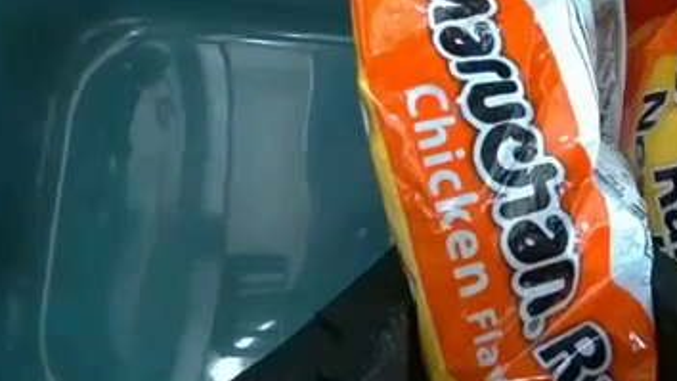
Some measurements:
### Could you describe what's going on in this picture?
A shiny, dark teal surface with pale reflections fills the left side of the view. On the right is an orange Maruchan chicken flavor packet, tilted so its lettering runs downward, with part of another orange and yellow packet beside it. Something black shows along the bottom.

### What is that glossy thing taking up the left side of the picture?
It's a smooth, dark teal surface with a rounded, recessed shape, possibly a plastic bin or tray.

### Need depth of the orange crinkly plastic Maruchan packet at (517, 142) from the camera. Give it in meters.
0.076 m

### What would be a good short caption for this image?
Ramen packets beside a shiny teal surface

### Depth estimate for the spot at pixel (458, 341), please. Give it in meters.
0.076 m

